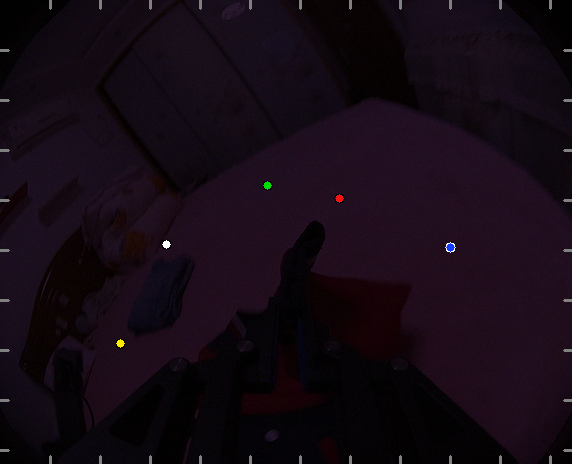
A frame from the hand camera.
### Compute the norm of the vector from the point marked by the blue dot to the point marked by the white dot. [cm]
121.3 centimeters

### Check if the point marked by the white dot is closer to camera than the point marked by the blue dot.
no

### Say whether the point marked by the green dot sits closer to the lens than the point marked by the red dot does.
no

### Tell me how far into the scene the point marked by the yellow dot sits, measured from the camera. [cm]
59.5 centimeters

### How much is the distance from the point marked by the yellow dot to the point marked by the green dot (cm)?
86.5 centimeters

